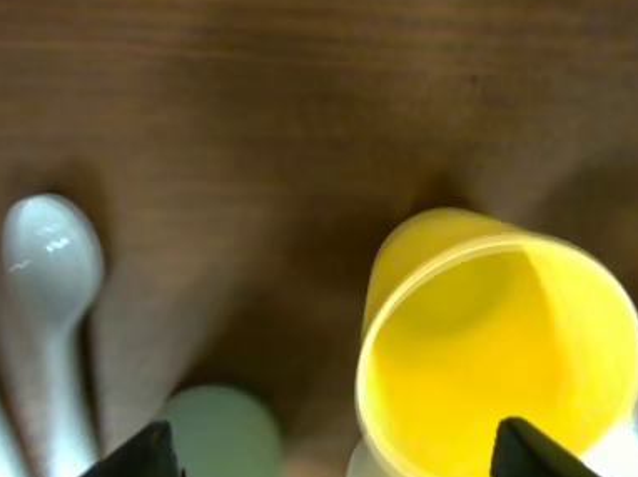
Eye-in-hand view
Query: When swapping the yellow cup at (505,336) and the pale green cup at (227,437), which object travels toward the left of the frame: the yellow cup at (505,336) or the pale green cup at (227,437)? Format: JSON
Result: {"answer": "the yellow cup"}
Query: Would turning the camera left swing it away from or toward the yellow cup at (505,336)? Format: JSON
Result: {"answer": "away from"}
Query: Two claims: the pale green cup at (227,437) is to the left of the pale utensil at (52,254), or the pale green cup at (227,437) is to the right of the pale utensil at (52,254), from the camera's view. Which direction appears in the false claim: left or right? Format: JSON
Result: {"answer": "left"}
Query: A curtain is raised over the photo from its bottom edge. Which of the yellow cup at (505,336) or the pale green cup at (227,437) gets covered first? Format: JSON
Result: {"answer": "the pale green cup"}
